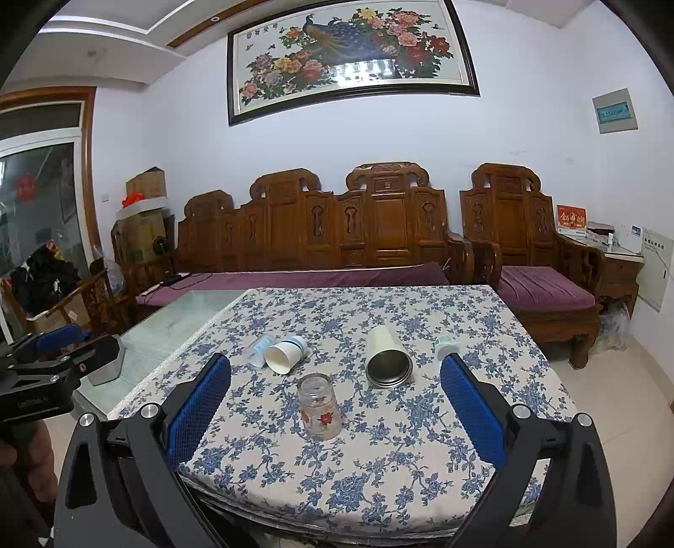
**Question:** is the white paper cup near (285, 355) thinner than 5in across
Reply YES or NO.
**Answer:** YES.

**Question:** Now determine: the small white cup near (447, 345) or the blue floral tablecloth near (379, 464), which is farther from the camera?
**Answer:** The small white cup.

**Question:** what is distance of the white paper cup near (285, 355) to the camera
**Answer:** 20.6in.

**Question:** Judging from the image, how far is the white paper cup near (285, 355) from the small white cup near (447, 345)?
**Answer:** 13.3in.

